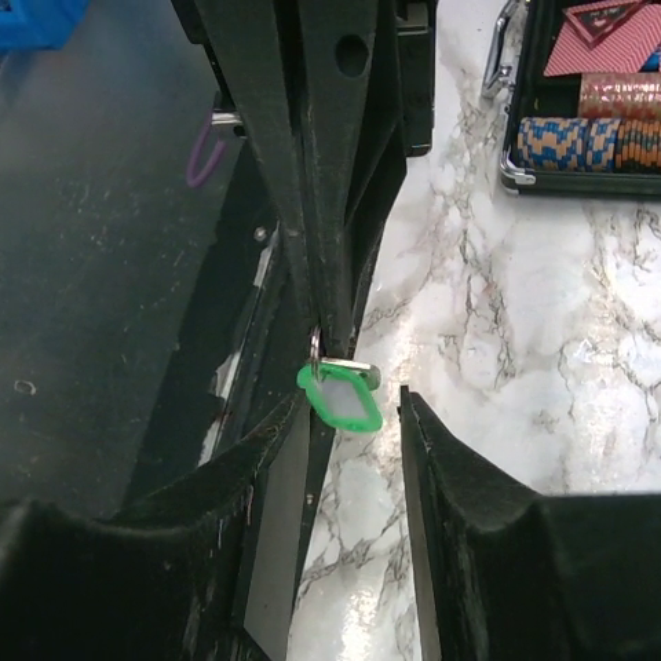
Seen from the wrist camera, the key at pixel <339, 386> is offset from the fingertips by 0.2 inches to the left.
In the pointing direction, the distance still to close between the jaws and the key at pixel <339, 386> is 0.6 inches.
